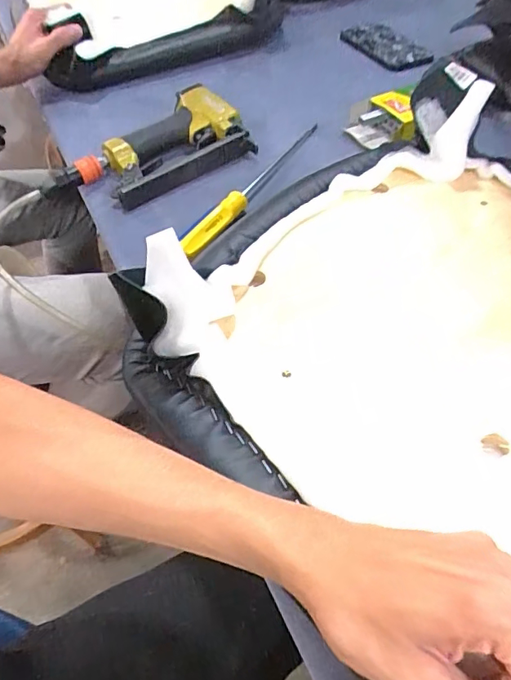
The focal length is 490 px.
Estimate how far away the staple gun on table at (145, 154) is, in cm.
59.2
